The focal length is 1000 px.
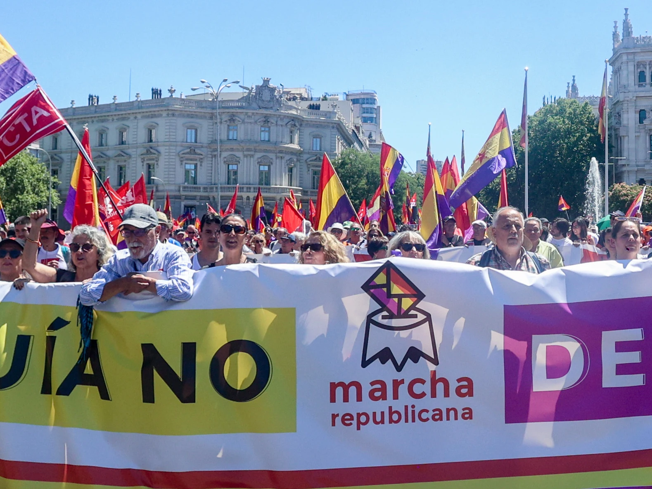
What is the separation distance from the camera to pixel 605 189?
247 feet

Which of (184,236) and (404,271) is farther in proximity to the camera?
(184,236)

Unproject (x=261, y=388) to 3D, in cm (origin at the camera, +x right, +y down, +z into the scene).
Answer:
(-33, 80, 574)

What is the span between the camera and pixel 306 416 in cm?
569

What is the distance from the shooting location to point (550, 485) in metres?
5.63

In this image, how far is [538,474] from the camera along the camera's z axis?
564cm

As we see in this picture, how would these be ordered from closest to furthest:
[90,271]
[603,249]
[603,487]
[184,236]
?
1. [603,487]
2. [90,271]
3. [603,249]
4. [184,236]

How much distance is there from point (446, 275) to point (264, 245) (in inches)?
369

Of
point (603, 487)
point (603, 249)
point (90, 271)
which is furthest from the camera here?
point (603, 249)

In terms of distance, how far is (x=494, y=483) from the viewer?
562 cm

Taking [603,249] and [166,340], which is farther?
[603,249]

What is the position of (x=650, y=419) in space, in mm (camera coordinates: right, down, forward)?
(1920, 1033, 5750)

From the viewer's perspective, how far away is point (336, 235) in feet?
40.6

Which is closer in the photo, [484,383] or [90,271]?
[484,383]

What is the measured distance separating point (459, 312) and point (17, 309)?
251 cm

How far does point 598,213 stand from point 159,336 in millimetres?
46213

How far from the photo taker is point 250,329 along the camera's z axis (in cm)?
580

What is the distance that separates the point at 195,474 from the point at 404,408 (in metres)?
1.19

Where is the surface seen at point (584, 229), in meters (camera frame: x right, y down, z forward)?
(4.42, -0.25, 16.58)

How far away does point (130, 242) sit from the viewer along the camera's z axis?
5930 mm

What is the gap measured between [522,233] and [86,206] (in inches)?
322

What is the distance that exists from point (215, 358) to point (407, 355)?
3.52 ft

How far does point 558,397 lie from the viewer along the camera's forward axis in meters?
5.74
